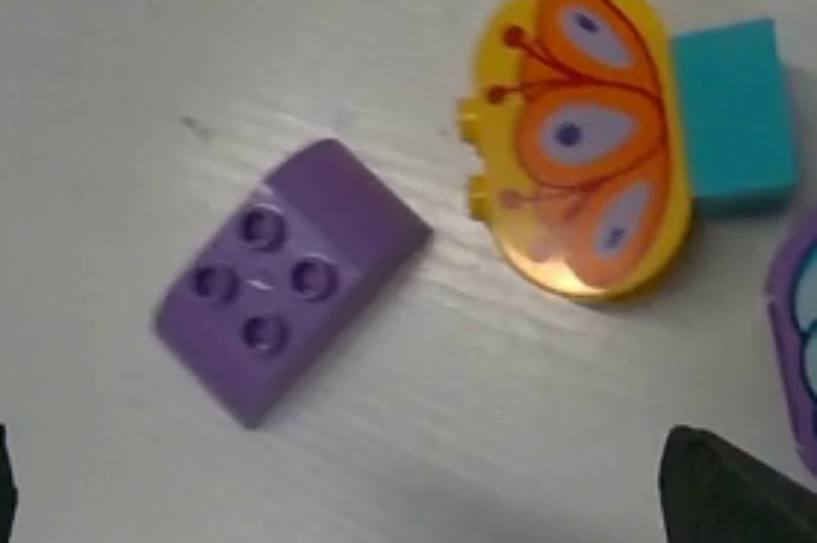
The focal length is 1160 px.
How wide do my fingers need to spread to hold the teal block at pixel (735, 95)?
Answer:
approx. 19 mm
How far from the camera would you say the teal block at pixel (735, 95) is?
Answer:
approx. 214 mm
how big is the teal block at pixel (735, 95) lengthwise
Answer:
approx. 34 mm
